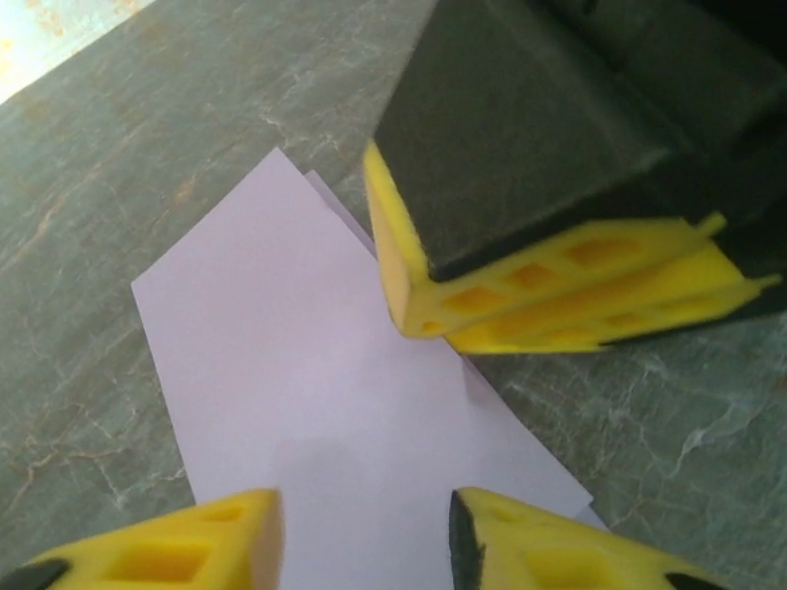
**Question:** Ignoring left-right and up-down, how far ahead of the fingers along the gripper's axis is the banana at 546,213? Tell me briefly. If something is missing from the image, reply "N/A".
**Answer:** N/A

